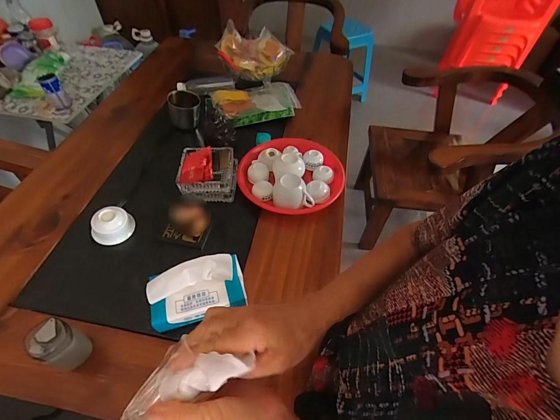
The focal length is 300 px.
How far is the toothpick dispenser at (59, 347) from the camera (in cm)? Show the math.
Edges: (31, 330), (84, 362)
Actual span ≈ 9.5 cm
Span in pixels = sqrt((84 - 31)^2 + (362 - 330)^2) = 62 px
Distance = focal length * actual span / span in pixels = 300 * 9.5 / 62 = 46.0 cm
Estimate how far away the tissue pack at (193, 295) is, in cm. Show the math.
Edges: (149, 304), (242, 275)
Actual span ≈ 16.9 cm
Span in pixels = sqrt((242 - 149)^2 + (304 - 275)^2) = 97 px
Distance = focal length * actual span / span in pixels = 300 * 16.9 / 97 = 52.3 cm
